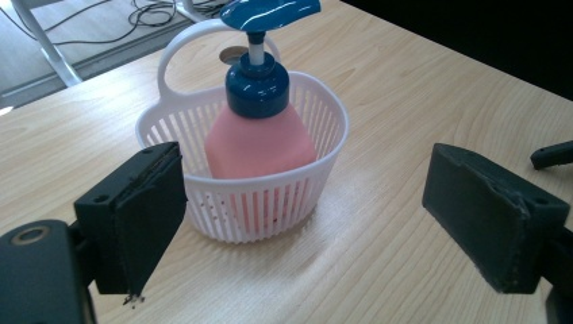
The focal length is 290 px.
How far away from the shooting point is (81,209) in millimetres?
64

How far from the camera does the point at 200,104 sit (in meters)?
0.223

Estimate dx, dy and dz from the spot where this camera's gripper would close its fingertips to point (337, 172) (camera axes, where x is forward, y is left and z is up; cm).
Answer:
(18.0, -4.0, -0.8)

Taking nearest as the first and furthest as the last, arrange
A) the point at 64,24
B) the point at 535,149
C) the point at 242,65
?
the point at 242,65, the point at 535,149, the point at 64,24

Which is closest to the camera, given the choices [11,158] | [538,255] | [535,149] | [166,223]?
[538,255]

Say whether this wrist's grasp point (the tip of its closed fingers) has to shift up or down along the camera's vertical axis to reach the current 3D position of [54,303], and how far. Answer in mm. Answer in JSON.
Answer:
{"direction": "down", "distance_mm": 21}

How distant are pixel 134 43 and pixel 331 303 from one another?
173.3 cm

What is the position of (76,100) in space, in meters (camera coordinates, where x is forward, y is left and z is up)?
(0.347, 0.251, 0.074)

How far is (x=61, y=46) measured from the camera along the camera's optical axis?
1.508 meters

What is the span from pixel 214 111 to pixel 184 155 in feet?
0.160

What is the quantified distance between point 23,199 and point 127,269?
27.9cm

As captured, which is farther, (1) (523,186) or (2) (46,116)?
(2) (46,116)

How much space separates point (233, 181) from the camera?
166 millimetres

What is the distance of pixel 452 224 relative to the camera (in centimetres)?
8.8

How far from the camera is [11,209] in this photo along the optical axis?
25.6cm

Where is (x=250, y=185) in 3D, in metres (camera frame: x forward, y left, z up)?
(0.170, 0.021, -0.014)

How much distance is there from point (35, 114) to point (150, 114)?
22.8cm

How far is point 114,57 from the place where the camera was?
1465 millimetres

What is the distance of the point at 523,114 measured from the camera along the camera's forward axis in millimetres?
354

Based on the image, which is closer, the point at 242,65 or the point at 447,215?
the point at 447,215

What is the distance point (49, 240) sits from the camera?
0.198ft

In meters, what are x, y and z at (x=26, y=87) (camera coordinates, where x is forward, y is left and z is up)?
(1.301, 1.164, 0.337)

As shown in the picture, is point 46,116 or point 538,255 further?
point 46,116

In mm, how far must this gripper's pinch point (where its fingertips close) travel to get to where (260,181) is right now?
63

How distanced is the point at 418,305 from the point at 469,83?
0.310 meters

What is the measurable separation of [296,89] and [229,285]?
0.535ft

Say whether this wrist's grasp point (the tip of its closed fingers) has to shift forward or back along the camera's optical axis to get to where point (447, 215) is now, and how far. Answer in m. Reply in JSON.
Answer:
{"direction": "back", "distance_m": 0.022}
